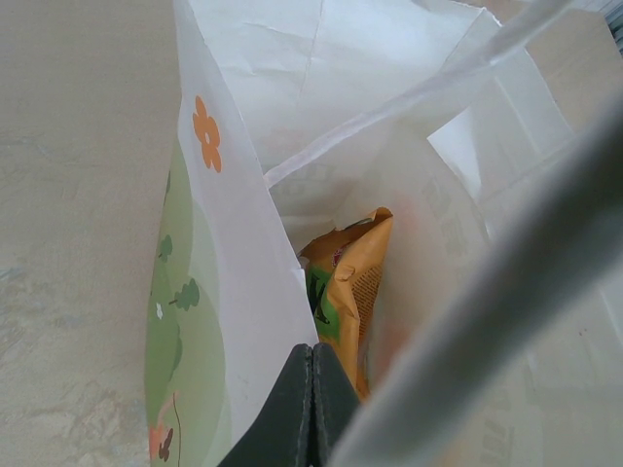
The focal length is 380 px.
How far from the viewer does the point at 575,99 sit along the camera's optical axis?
571 millimetres

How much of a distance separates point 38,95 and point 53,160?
6.4 centimetres

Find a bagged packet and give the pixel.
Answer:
[355,282]

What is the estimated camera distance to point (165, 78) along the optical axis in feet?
1.235

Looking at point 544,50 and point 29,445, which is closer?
point 29,445

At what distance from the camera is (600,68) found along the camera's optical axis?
616mm

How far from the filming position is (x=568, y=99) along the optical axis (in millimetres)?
565

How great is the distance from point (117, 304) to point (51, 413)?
0.087 metres

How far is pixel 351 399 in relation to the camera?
0.213ft

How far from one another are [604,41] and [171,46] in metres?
0.709

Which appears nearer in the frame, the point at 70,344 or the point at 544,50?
the point at 70,344

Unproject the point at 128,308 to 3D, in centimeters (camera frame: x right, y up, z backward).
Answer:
(-14.6, -6.3, -30.6)

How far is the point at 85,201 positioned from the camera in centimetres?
32.0

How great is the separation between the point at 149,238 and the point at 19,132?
14.2cm

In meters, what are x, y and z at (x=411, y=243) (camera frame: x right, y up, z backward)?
(0.064, -0.008, -0.233)

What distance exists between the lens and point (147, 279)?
317 mm

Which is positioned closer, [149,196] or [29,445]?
[29,445]

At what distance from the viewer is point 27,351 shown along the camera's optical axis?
278mm
